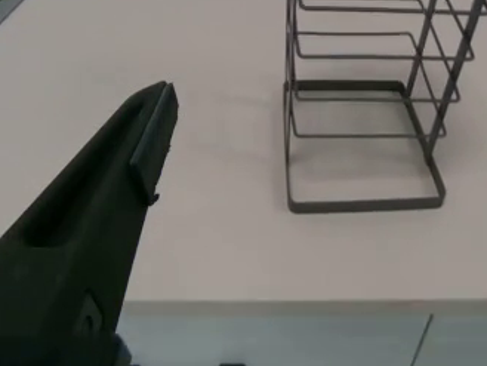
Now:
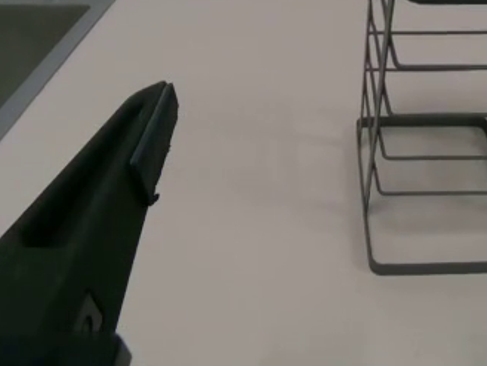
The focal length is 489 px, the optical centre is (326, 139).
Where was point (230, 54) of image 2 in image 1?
[164, 25]
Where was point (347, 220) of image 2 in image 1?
[270, 168]
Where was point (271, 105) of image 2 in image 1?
[203, 71]
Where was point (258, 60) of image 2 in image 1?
[192, 31]
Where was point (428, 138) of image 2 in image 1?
[350, 100]
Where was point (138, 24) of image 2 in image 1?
out of view
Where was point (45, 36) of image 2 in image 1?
out of view
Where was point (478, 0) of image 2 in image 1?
out of view
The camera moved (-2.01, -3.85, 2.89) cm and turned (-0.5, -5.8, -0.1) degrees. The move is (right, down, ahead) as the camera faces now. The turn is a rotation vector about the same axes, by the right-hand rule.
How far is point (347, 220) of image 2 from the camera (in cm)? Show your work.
In image 1: (270, 168)
Lens distortion: small
Corrected for the turn = (270, 168) rotated by (0.5, 5.8, 0.1) degrees = (320, 163)
Disparity in y = 163 - 220 = -57 px
Pixels from centre = 163 - 139 = 24 px
Depth = (focal length * move down - pixels from centre * move ahead) / disparity = (489 * (-3.85) - 24 * 2.89) / (-57) = (-1882.65 - 69.36) / (-57) = -1952.01 / (-57) = 34.2 cm
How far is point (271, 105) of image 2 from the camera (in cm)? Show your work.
In image 1: (203, 71)
Lens distortion: small
Corrected for the turn = (203, 71) rotated by (0.5, 5.8, 0.1) degrees = (254, 68)
Disparity in y = 68 - 105 = -37 px
Pixels from centre = 68 - 139 = -71 px
Depth = (focal length * move down - pixels from centre * move ahead) / disparity = (489 * (-3.85) - (-71) * 2.89) / (-37) = (-1882.65 - (-205.19)) / (-37) = -1677.46 / (-37) = 45.3 cm
